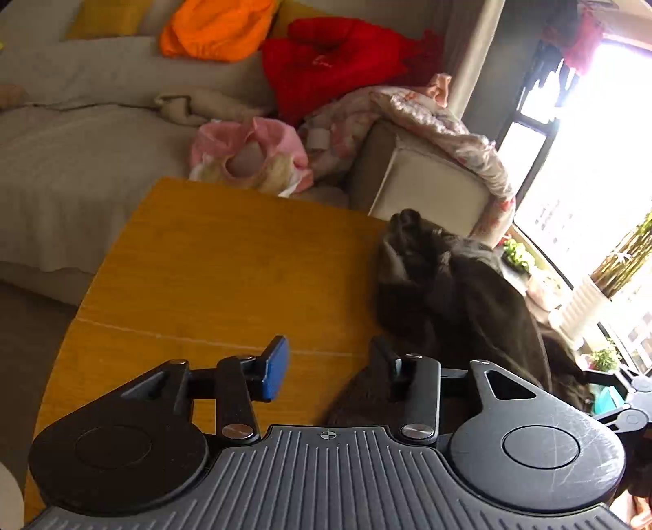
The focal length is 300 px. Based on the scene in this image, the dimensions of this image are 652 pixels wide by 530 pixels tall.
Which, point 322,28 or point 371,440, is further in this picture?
point 322,28

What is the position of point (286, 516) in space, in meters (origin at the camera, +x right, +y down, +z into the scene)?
(-0.007, 0.040, 0.037)

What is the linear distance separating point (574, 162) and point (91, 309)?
2958 mm

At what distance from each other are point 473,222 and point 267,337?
0.481 m

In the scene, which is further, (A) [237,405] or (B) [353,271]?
(B) [353,271]

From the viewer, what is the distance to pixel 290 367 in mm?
228

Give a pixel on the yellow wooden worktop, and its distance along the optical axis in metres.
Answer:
(228, 265), 0.293 metres

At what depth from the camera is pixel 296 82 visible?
0.727 metres

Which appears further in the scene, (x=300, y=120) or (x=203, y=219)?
(x=300, y=120)

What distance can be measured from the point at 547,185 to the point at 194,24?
280.8 cm

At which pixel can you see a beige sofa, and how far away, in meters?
[82,162], 0.468 meters

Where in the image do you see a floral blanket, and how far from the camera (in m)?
(440,126), 0.456 m

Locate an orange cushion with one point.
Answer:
(215, 29)

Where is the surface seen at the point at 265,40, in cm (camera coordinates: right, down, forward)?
(-20.6, -76.5, 79.3)

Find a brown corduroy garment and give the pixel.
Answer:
(460, 309)

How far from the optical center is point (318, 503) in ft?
0.134

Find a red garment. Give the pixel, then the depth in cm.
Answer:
(334, 61), 71.3 cm

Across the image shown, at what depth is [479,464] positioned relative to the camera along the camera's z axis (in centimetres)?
4.6

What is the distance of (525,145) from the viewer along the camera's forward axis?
93.52 inches

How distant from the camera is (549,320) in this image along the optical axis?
1571 millimetres

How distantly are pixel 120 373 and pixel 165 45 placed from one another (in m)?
1.034

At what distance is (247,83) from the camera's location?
2.713ft

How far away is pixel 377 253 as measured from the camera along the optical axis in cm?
40.4
